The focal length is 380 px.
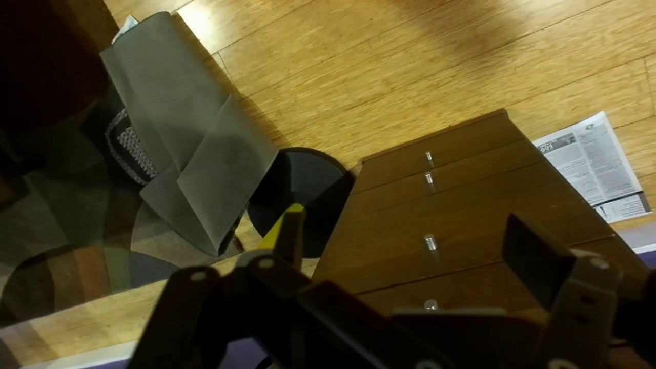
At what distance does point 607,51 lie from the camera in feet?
2.674

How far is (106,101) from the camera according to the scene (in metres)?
1.109

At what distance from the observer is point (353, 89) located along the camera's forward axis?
38.04 inches

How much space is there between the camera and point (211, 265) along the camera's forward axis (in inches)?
51.31

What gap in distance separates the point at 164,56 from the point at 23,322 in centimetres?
150.1

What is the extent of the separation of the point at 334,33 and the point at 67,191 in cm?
106.2

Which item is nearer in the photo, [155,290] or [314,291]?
[314,291]

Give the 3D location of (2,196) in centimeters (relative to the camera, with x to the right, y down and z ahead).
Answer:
(-118.7, 3.6, 136.3)

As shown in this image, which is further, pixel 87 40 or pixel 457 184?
pixel 87 40

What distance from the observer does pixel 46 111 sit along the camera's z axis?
1.182 meters

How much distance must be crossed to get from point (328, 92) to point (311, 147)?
0.526 feet

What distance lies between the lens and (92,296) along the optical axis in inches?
58.92

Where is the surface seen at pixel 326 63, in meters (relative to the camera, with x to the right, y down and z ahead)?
(-0.010, -0.312, 0.955)

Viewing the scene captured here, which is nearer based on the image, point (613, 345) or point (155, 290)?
point (613, 345)

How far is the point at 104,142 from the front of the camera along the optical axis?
3.756 feet

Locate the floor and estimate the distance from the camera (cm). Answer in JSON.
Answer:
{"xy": [389, 66], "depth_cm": 92.6}

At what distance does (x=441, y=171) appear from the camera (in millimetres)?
696

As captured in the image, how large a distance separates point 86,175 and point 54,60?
36.1 centimetres
